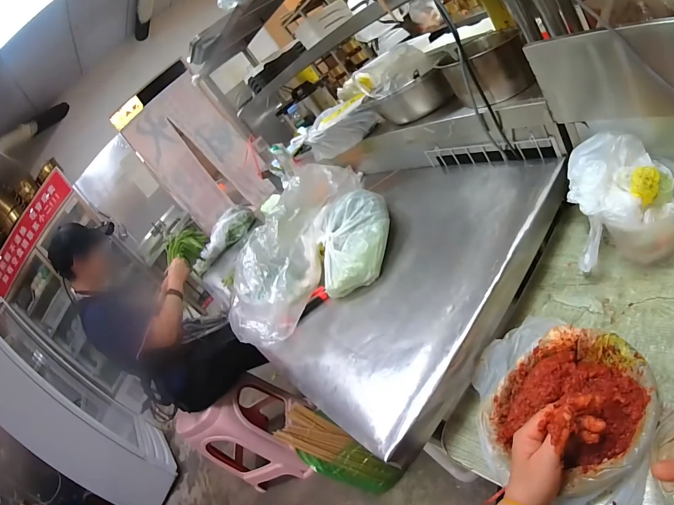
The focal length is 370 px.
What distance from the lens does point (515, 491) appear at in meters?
0.272

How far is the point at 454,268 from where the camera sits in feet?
1.886

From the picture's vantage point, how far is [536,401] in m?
0.371

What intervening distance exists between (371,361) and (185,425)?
108.3 cm

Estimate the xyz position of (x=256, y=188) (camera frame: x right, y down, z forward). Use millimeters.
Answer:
(-902, -682, 3907)

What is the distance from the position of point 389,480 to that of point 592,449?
35.51 inches

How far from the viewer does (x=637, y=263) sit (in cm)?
43.4

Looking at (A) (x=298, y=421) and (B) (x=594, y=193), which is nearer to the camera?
(B) (x=594, y=193)

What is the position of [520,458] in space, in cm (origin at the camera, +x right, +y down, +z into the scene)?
(16.7, 20.7, 28.5)

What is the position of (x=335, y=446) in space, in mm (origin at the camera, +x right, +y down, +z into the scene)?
(-32, 562, 970)

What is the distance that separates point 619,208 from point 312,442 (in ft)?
3.331

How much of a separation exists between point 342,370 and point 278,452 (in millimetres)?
988

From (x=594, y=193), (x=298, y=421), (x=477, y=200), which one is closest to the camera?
(x=594, y=193)

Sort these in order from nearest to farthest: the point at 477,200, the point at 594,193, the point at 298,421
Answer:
the point at 594,193
the point at 477,200
the point at 298,421

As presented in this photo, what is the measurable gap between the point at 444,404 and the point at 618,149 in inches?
18.58

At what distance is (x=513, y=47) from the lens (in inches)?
21.77

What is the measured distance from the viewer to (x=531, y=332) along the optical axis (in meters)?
0.475

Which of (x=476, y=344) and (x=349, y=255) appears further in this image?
(x=349, y=255)

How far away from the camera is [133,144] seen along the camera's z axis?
3335 millimetres

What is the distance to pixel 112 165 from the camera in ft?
10.505

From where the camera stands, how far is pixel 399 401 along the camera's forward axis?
45.5 cm

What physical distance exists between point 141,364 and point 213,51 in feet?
4.020
